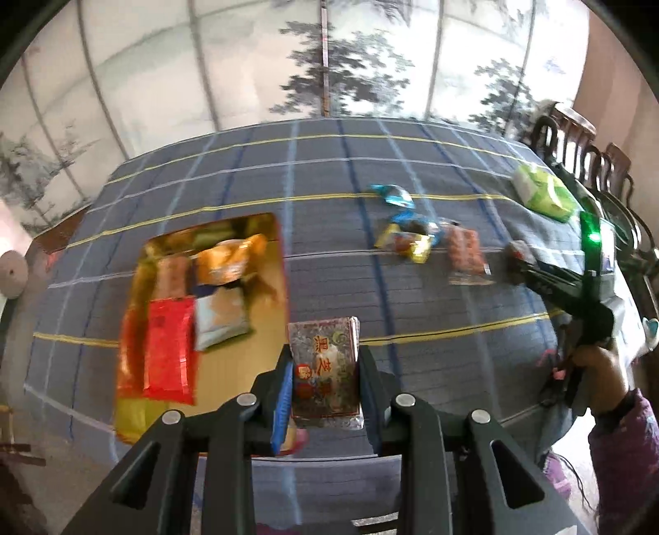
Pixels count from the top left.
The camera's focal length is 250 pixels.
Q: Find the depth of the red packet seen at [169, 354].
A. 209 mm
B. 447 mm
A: A
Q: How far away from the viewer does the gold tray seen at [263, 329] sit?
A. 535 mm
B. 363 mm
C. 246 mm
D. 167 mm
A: C
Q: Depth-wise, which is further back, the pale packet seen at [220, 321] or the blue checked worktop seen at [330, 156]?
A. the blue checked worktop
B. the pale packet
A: A
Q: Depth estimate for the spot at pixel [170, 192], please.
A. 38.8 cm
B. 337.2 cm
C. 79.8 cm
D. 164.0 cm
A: A
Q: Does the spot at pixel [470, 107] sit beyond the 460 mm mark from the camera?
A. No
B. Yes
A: B
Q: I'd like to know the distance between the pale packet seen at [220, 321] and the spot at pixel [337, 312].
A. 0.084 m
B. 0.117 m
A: B
